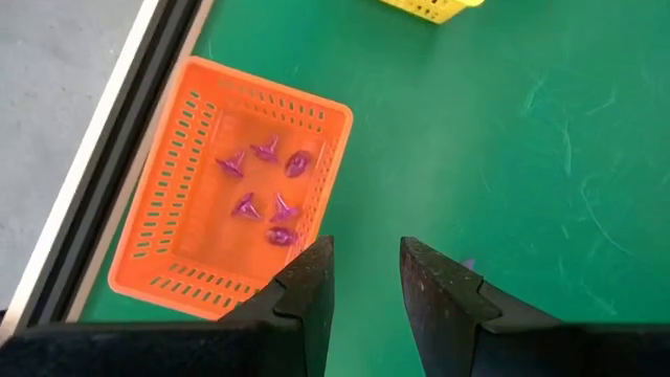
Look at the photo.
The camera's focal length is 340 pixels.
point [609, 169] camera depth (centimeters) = 28
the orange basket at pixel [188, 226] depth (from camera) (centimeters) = 26
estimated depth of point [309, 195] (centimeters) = 26
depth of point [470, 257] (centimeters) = 27
